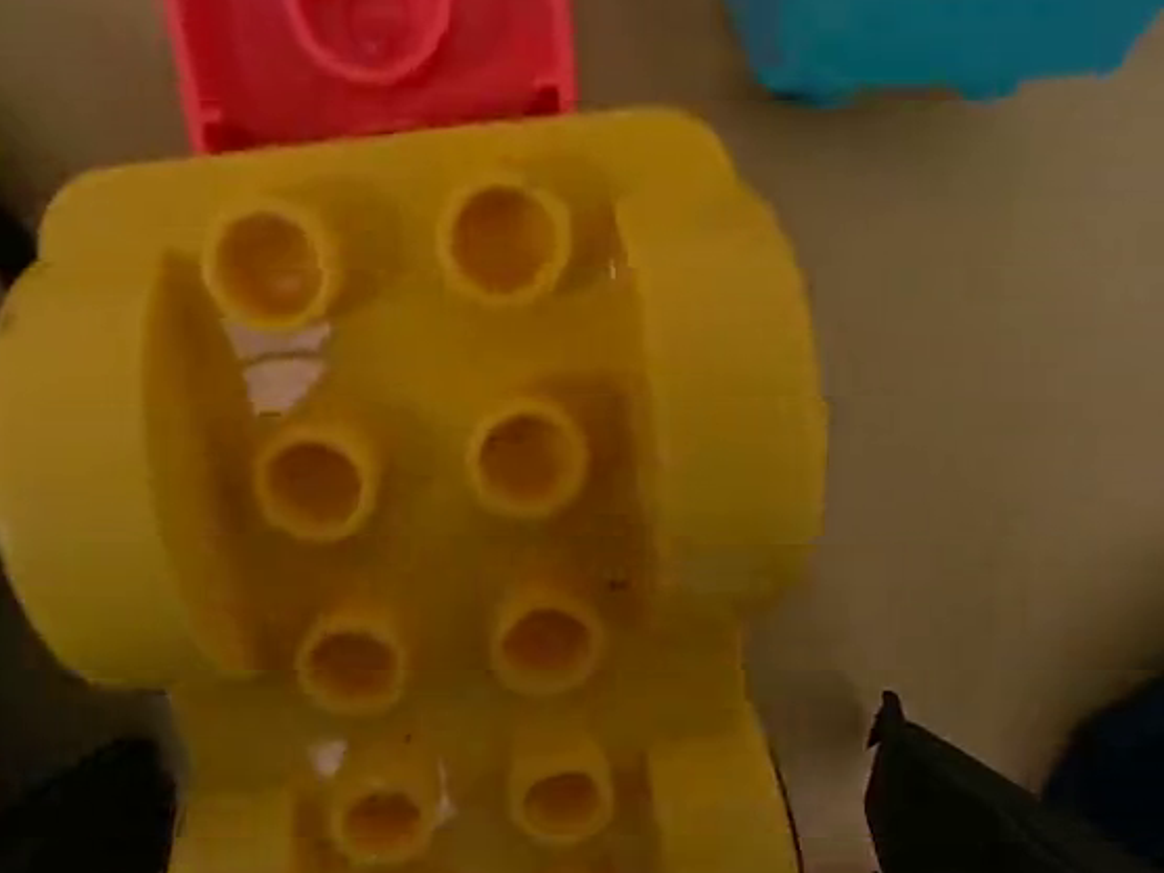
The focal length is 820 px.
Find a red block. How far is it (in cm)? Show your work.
Position in the image: (292, 51)
Edges: (178, 60), (571, 33)
Size in the image = √((571 − 178)² + (60 − 33)²) = 394 px
Real size ≈ 3.2 cm
Distance from the camera = focal length × real size / size in the image = 820 × 3.2 / 394 = 6.7 cm
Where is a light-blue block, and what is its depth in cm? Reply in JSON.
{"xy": [832, 34], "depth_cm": 6.8}
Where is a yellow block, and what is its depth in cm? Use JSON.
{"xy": [436, 583], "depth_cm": 6.4}
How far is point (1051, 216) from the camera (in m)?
0.09
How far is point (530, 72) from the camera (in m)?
0.07
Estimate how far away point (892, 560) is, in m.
0.10
